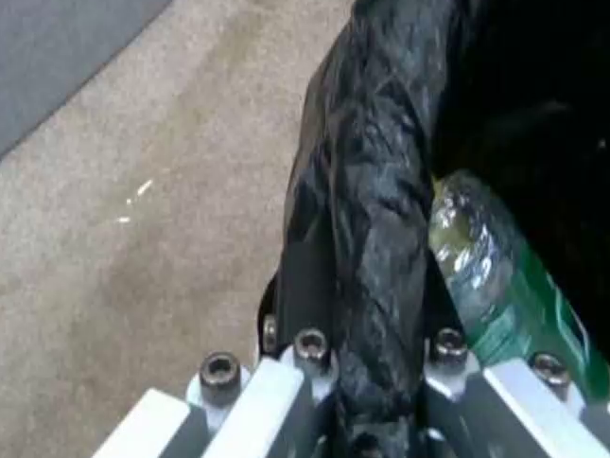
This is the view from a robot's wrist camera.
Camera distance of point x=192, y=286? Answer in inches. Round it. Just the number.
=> 18
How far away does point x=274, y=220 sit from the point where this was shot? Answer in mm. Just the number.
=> 524
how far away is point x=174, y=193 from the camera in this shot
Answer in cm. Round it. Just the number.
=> 51
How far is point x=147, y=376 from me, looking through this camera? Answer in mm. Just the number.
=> 419
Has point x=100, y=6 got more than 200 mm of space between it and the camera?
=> yep
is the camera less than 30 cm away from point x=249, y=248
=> nope
